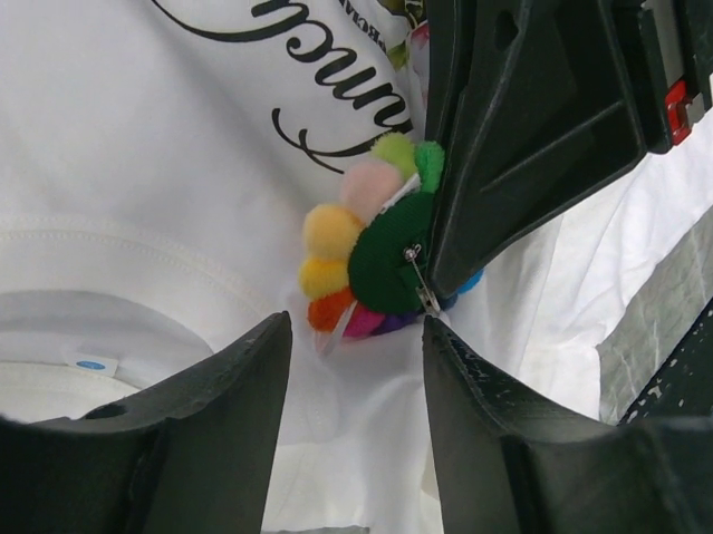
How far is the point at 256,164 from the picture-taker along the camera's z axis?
0.600ft

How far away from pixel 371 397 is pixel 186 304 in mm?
79

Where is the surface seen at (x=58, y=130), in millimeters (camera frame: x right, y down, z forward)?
(-100, -46, 165)

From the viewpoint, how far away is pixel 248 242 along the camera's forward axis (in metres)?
0.18

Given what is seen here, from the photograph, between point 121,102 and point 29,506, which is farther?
point 121,102

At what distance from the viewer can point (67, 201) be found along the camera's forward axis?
0.17 meters

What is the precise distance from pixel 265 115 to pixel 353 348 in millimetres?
94

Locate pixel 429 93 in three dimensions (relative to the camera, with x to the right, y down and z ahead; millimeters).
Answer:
(24, -56, 155)

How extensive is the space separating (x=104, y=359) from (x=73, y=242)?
0.139 ft

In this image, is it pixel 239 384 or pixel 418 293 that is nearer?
pixel 239 384

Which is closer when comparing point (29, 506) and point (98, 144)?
point (29, 506)

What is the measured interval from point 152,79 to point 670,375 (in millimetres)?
318

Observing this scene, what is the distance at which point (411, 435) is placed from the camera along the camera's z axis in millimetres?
180

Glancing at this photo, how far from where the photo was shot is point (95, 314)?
17.7 centimetres

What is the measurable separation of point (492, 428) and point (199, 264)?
147mm

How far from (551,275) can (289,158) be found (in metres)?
0.14

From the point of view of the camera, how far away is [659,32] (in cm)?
12.4

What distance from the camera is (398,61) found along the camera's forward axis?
0.658 ft

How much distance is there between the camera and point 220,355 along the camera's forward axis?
0.348ft

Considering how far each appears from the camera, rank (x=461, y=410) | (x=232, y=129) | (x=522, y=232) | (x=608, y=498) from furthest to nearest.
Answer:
1. (x=232, y=129)
2. (x=522, y=232)
3. (x=461, y=410)
4. (x=608, y=498)

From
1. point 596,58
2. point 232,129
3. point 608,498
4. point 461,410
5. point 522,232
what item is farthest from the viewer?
point 232,129

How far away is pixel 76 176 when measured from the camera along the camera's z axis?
0.555 ft

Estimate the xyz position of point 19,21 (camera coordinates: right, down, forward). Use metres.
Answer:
(-0.107, -0.078, 0.157)
